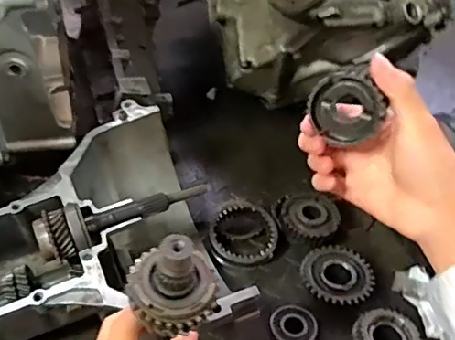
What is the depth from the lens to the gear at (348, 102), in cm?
39.1
